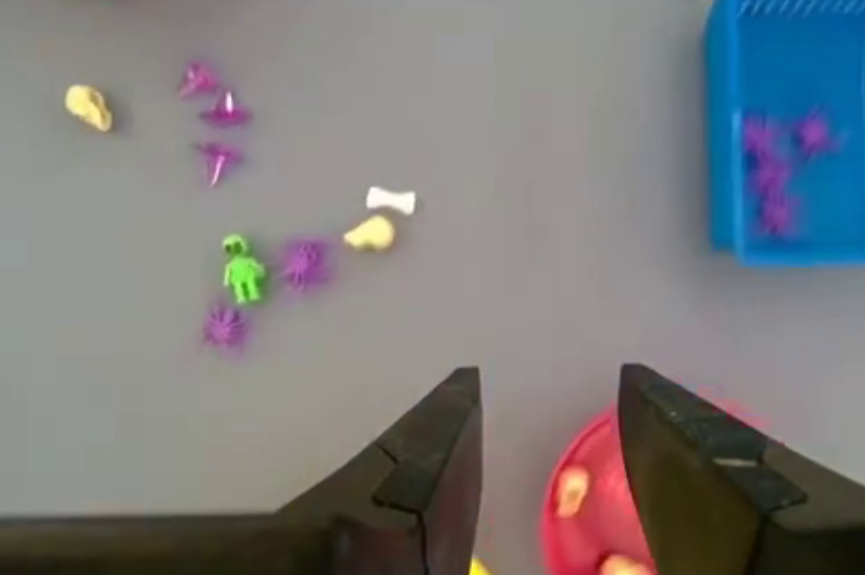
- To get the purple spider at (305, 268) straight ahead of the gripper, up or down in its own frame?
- down
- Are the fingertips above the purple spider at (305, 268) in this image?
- no
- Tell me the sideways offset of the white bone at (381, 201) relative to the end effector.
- left: 70 mm
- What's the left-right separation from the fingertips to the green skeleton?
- left: 137 mm
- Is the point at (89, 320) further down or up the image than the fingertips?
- up
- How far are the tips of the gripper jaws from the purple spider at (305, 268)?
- 222 mm
